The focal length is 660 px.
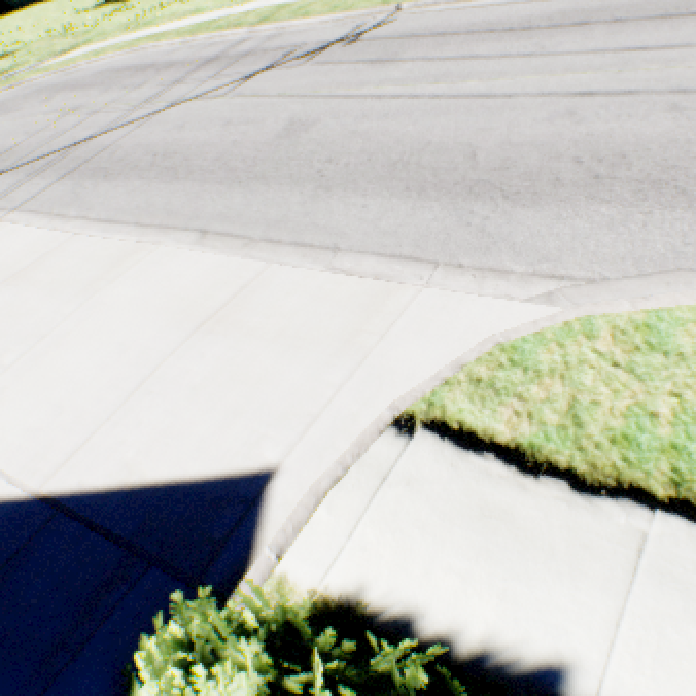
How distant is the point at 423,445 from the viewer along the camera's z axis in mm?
4746

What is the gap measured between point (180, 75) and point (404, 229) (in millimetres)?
11866

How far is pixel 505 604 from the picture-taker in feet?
12.2

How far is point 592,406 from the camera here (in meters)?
4.42

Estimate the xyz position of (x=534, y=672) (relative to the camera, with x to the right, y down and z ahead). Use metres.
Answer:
(0.96, 1.61, 3.41)

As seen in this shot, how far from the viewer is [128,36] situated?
23.2m

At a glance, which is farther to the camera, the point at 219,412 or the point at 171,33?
the point at 171,33

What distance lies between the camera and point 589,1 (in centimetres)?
1091

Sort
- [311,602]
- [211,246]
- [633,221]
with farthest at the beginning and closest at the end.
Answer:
[211,246], [633,221], [311,602]

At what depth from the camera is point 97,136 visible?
14.4 meters

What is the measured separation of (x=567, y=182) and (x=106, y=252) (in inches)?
246

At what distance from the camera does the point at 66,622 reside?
496 centimetres

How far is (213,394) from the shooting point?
615 cm

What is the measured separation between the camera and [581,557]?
3721mm

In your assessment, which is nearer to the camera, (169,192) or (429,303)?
(429,303)

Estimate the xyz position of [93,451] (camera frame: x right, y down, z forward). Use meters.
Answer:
(-2.17, 0.86, 6.24)

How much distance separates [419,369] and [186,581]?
7.34 feet

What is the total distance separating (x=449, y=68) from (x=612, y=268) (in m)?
6.54

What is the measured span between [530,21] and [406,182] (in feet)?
18.3

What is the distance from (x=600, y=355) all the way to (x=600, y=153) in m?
3.29

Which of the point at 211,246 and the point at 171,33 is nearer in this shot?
the point at 211,246

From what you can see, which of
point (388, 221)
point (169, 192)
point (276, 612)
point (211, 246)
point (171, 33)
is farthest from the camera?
point (171, 33)

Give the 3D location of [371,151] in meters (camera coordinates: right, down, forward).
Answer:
(0.36, -2.80, 9.07)
